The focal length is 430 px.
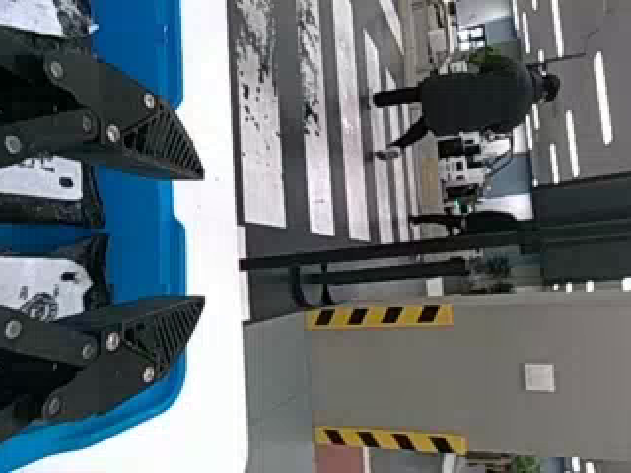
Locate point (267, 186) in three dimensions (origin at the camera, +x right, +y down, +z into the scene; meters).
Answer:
(-0.237, -0.251, 2.149)

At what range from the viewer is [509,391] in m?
1.961

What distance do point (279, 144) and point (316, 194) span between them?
1.742 feet

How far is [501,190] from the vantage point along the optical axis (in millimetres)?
10494

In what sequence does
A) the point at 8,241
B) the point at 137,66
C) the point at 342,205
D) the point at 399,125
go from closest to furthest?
1. the point at 8,241
2. the point at 137,66
3. the point at 342,205
4. the point at 399,125

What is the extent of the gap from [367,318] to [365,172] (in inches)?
75.75

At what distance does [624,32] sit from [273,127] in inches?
184.30

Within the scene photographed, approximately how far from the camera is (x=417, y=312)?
7.119ft

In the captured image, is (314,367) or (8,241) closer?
(8,241)

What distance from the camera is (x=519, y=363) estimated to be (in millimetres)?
1955

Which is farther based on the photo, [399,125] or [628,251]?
[399,125]

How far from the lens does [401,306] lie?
2231mm

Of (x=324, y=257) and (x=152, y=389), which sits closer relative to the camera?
(x=152, y=389)

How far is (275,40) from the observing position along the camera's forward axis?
93.77 inches

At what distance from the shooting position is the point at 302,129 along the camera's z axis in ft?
8.675

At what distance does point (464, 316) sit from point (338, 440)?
3.091ft

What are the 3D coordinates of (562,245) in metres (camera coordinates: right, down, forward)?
(0.781, 0.028, 1.300)

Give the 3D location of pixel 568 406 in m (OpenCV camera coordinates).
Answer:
(1.145, 0.773, 1.857)

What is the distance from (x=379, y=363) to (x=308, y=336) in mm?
423

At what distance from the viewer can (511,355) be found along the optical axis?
1.971 m

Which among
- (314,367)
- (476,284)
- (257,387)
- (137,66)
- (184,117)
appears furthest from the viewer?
(476,284)

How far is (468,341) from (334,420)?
32.74 inches

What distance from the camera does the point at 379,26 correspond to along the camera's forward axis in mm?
5037
